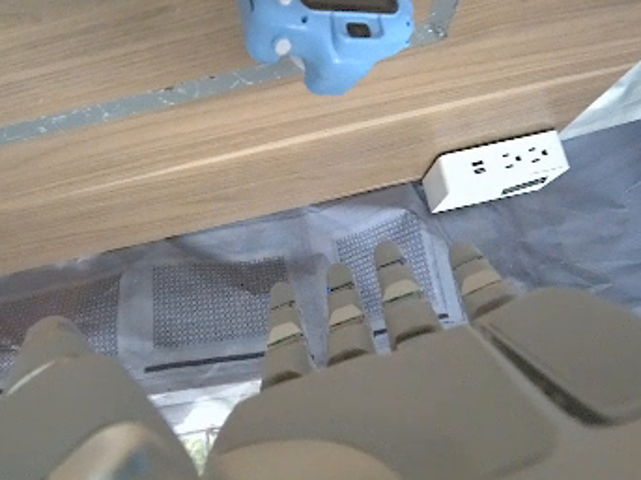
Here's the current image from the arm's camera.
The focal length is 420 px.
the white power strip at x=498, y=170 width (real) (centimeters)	6.4
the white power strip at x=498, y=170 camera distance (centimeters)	46.9
